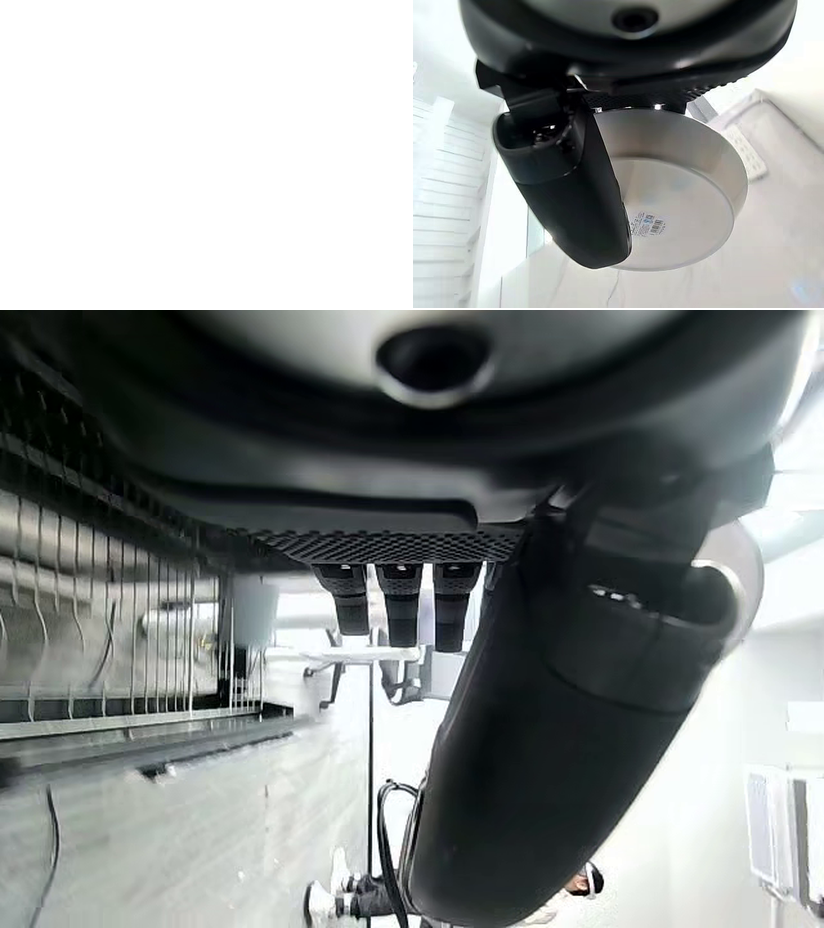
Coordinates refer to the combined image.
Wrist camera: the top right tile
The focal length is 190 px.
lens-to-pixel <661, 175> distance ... 14 cm
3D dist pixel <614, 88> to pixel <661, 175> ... 9 cm
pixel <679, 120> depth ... 14 cm
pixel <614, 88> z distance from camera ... 6 cm
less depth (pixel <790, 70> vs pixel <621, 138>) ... Pixel <621, 138>
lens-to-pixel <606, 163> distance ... 7 cm
